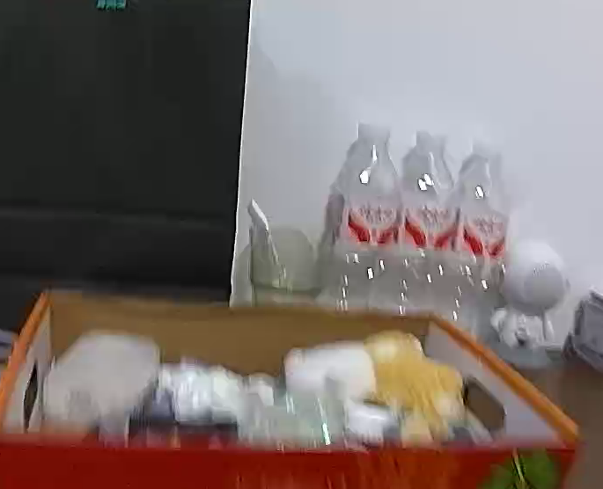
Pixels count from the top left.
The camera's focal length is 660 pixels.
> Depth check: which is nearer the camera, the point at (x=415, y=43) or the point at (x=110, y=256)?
The point at (x=110, y=256).
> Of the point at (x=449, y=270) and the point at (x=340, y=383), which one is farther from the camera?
The point at (x=449, y=270).
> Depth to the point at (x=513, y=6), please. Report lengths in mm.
687mm.
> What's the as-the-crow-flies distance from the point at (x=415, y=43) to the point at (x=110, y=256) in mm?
389mm.
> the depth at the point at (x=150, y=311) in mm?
497mm.
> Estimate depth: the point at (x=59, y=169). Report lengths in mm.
534mm.
